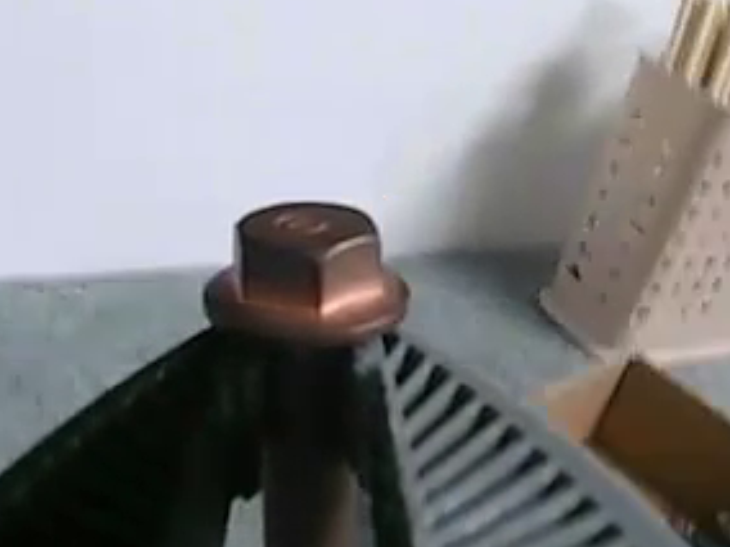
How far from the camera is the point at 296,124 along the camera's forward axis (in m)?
0.560

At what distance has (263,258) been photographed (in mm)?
117

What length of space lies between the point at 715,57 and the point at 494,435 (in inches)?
21.21

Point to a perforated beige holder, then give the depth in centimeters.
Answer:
[715, 199], 58.3 centimeters

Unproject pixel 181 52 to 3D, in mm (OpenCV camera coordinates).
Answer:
(-81, -97, 503)

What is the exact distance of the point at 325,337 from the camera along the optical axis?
0.114 meters

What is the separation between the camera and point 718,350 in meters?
0.668

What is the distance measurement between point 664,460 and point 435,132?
0.203 meters

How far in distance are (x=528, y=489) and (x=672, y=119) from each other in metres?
0.506

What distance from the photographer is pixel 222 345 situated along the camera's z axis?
121 millimetres

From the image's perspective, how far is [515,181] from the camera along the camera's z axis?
673 millimetres

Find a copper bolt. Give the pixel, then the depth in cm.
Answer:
(309,394), 11.7 cm

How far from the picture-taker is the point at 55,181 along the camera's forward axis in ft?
1.658

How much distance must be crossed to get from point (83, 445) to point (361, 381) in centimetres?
2.7

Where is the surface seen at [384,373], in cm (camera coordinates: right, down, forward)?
(0.2, 0.9, 11.1)

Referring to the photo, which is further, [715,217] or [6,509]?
[715,217]

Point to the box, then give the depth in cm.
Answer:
(651, 442), 53.2 cm

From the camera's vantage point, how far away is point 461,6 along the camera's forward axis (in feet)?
1.883

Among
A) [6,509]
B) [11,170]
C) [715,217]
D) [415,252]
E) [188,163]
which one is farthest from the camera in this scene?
[415,252]

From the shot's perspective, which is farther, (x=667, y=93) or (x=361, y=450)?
(x=667, y=93)
